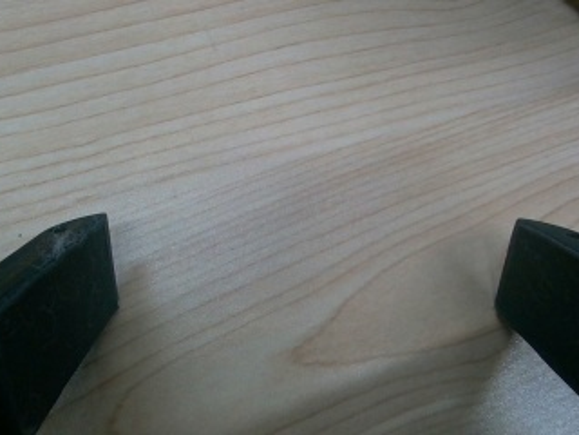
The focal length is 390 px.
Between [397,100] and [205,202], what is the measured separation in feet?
0.223

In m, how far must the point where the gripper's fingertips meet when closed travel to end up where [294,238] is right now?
0.011

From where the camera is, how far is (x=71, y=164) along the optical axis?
110 mm

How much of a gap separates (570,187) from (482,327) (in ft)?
0.168

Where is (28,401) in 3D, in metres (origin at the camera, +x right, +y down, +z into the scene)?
(-0.041, 0.029, 0.060)

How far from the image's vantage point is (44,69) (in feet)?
0.409

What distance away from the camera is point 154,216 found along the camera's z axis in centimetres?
10.5

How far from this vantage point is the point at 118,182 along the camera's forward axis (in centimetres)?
10.8

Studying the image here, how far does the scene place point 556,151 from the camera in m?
0.119

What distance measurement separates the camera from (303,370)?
0.090 metres

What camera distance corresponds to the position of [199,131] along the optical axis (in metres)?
0.117

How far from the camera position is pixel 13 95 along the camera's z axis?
4.71 inches

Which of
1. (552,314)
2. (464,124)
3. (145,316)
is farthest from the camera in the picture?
(464,124)

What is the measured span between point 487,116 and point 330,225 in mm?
63

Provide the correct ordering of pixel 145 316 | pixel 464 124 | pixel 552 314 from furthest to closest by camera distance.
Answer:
1. pixel 464 124
2. pixel 145 316
3. pixel 552 314

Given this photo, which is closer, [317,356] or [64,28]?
[317,356]

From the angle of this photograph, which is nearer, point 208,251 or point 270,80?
point 208,251

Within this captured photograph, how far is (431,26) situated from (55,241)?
136 millimetres

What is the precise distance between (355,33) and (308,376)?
112 mm

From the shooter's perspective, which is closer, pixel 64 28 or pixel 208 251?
pixel 208 251

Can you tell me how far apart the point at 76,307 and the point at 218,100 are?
7.6 centimetres

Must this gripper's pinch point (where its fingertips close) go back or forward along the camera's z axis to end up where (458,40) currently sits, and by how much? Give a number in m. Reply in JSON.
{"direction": "forward", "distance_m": 0.024}

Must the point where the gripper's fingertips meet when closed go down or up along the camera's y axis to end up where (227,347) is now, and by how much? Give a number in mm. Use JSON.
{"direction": "down", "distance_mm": 23}

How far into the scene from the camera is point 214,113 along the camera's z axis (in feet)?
0.394

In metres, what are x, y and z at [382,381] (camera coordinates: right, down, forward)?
(0.021, 0.037, 0.090)

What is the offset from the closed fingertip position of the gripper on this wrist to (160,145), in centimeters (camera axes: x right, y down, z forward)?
(-4.2, -2.9, 0.0)

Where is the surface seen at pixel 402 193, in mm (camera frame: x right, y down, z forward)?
(31, -7, 111)
